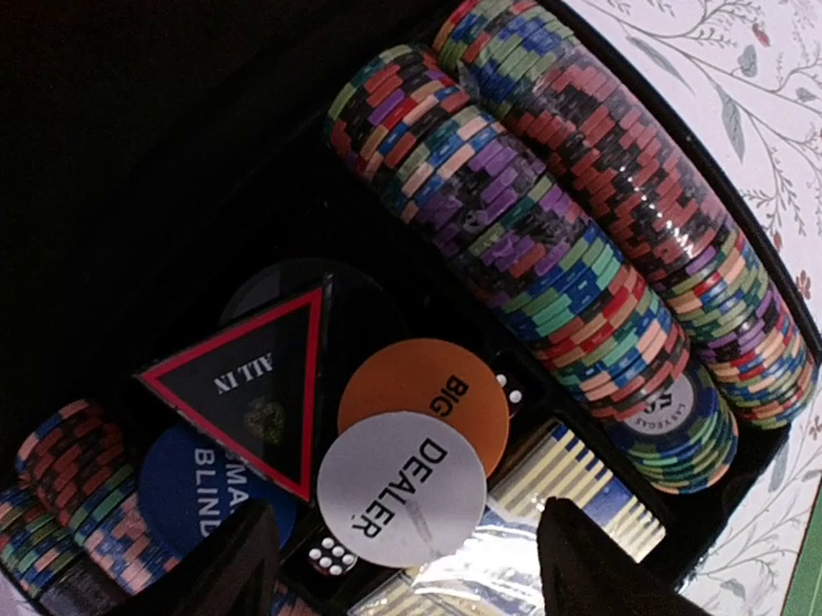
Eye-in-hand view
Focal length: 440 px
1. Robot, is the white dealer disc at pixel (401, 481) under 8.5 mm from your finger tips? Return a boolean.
False
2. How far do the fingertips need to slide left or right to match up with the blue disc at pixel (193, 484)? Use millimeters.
61 mm left, approximately.
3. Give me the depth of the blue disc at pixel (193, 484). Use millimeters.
I'd estimate 106 mm.
